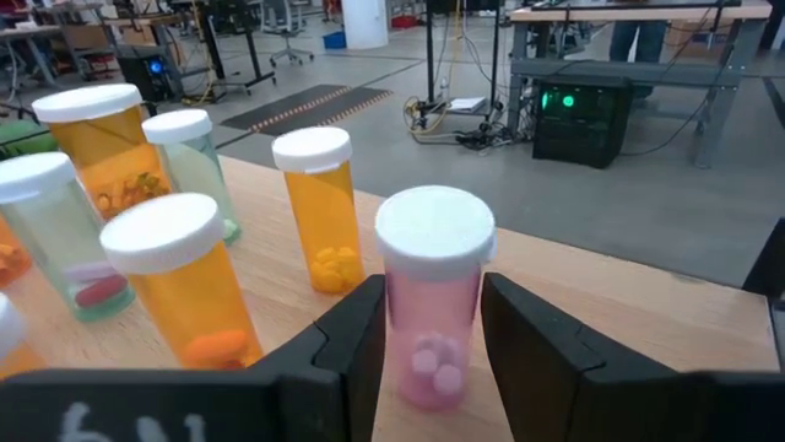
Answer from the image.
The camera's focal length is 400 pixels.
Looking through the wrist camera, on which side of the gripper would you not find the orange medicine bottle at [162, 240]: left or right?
right
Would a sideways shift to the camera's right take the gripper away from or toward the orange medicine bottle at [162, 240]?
away from
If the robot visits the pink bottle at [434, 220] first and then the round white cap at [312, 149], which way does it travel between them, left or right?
left
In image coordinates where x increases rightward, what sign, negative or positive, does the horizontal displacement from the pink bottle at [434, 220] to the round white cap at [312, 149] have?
negative
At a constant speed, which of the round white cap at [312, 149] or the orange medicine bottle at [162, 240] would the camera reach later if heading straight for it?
the round white cap
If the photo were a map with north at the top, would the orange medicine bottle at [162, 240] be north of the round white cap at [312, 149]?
no
